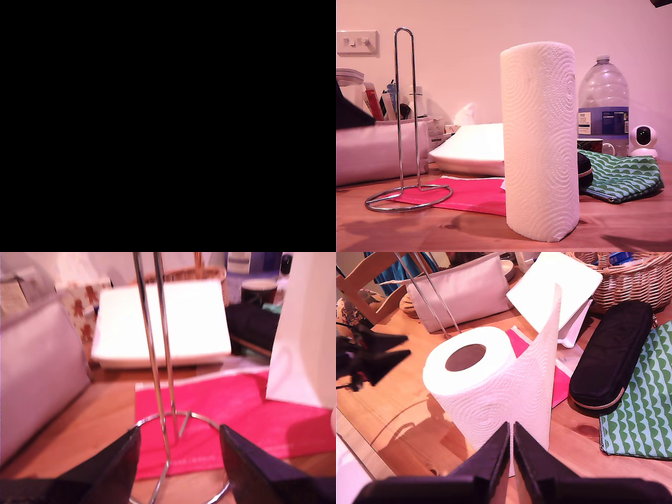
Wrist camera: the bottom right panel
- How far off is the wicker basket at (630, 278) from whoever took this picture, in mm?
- About 431 millimetres
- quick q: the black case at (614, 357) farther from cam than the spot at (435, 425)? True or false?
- False
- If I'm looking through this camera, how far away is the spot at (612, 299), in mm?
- About 469 millimetres
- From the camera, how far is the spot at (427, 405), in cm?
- About 51.5 centimetres
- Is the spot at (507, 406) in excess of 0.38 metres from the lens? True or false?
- False
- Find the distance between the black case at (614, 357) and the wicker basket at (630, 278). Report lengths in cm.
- About 16.5 centimetres
